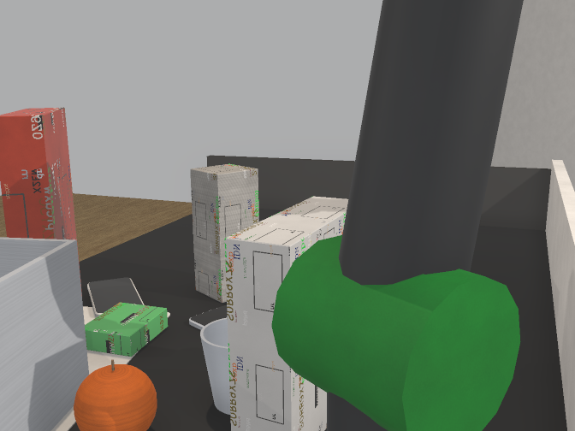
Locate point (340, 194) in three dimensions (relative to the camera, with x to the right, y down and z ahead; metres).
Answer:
(0.129, -0.051, 1.447)

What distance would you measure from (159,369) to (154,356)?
0.04m

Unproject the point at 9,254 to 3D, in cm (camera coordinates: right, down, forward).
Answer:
(-29.5, 4.1, 61.6)

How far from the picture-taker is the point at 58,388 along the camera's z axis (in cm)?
58.0

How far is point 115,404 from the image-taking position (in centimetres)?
51.7

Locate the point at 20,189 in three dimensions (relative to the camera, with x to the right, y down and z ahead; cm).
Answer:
(-31.3, -3.1, 68.1)

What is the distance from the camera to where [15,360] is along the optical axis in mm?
506

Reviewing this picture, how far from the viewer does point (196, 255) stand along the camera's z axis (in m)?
0.93

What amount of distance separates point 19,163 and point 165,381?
303 mm

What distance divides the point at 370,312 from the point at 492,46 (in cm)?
13.9

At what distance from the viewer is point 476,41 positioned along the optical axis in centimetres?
28.2

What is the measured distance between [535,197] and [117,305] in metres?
0.92

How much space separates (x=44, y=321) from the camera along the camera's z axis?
21.66 inches

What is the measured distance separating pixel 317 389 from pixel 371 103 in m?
0.32

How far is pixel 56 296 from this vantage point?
57.1 cm

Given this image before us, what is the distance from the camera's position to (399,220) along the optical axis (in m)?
0.29

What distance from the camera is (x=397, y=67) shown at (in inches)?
11.56
